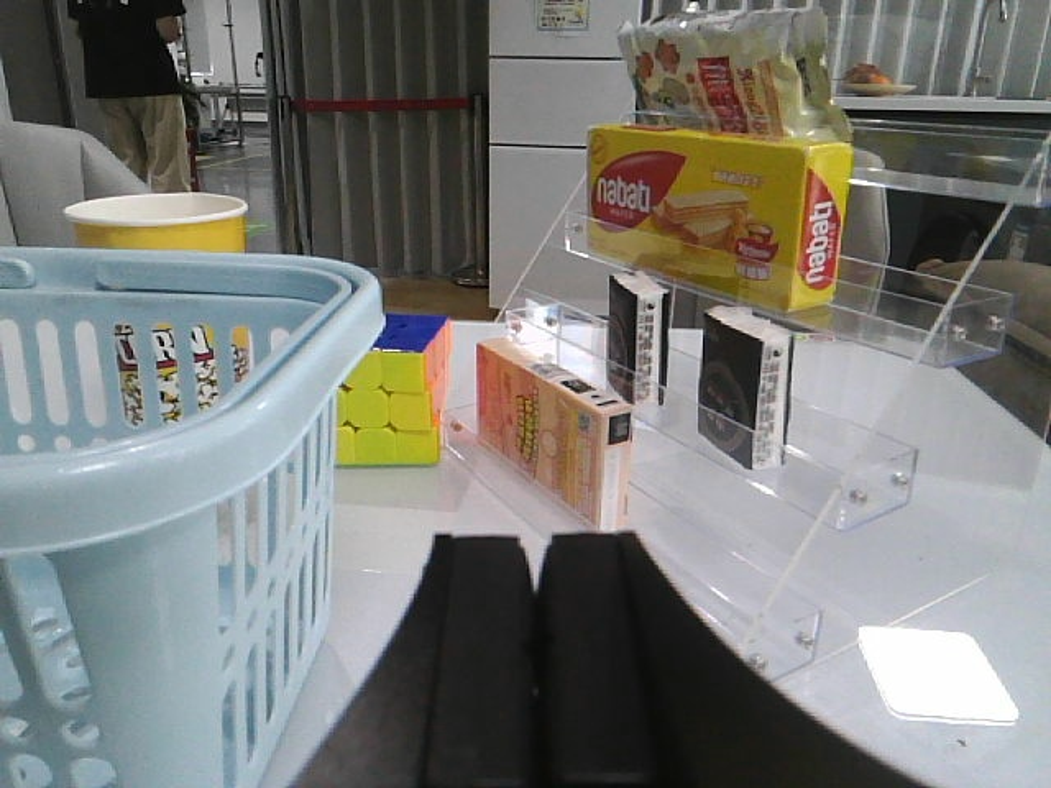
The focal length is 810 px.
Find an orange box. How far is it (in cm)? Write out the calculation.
Position in the image: (731, 214)
Opposite edges: (708, 287), (721, 134)
Size in the image = √((721 − 708)² + (287 − 134)²) = 154 px
Actual size ≈ 9.0 cm
Distance = focal length × actual size / size in the image = 810 × 9.0 / 154 = 47.3 cm
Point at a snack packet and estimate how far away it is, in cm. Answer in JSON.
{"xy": [734, 73], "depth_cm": 48.9}
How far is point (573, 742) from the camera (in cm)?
7.6
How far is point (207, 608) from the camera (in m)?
0.237
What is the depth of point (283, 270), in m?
0.381
